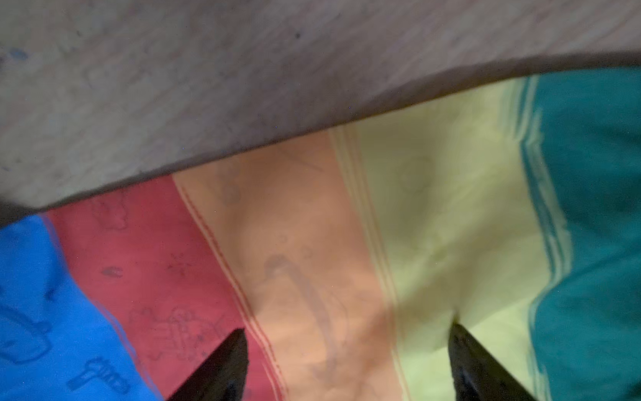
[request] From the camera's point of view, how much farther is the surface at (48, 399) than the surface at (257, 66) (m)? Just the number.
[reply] 0.041
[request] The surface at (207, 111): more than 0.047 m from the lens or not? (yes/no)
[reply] Yes.
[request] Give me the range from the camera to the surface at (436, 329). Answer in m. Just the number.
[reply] 0.102
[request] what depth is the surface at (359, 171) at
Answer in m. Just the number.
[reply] 0.086
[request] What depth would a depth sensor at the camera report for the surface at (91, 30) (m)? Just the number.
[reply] 0.082
